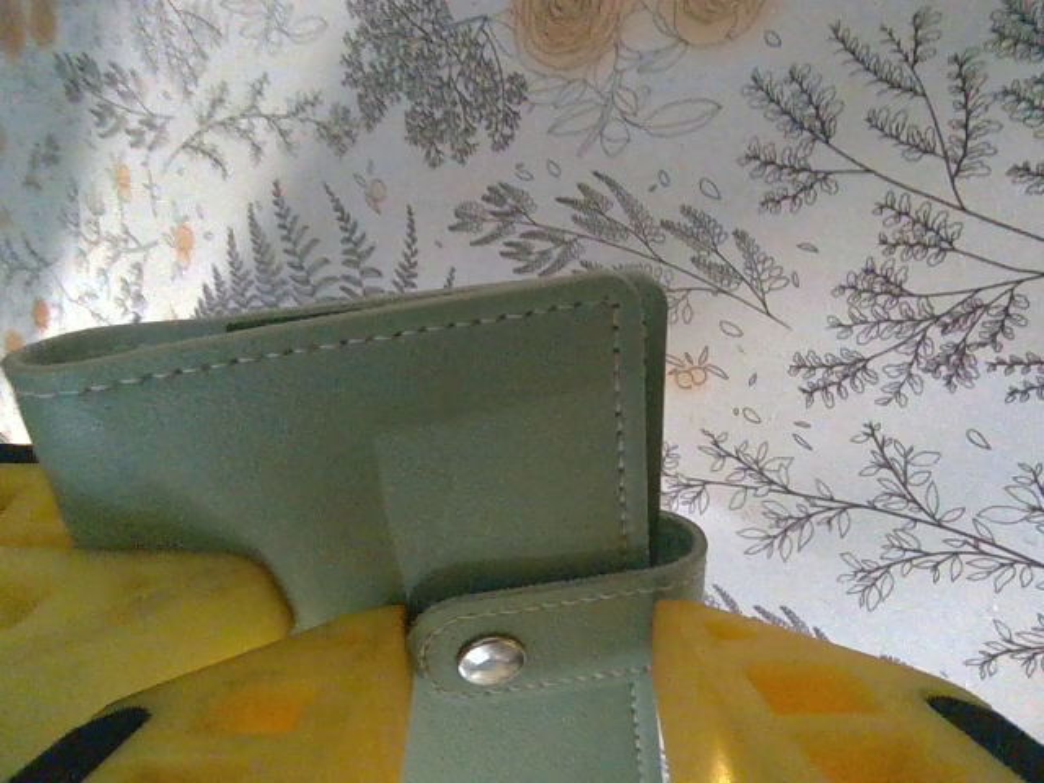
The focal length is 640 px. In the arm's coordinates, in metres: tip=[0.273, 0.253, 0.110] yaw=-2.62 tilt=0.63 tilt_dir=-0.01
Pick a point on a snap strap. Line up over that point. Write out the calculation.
Snap strap: at (491, 658)
Where the gripper would land: (534, 633)
Offset right in the picture ~ -0.002 m
Offset up in the picture ~ 0.000 m
Picture right, in the arm's axes = (cos(yaw), sin(yaw)) = (cos(-2.62), sin(-2.62)) = (-0.867, -0.498)
Picture up, in the arm's axes = (-sin(yaw), cos(yaw)) = (0.498, -0.867)
Move = offset right * picture right + offset up * picture up = -0.002 * (-0.867, -0.498) + 0.000 * (0.498, -0.867) = (0.002, 0.001) m
Target = tip + move = (0.273, 0.253) + (0.002, 0.001) = (0.275, 0.254) m
Length of the move = sqrt(0.002**2 + 0.001**2) = 0.002 m
Already lined up (within 0.02 m)? 0.002 < 0.02, so yes
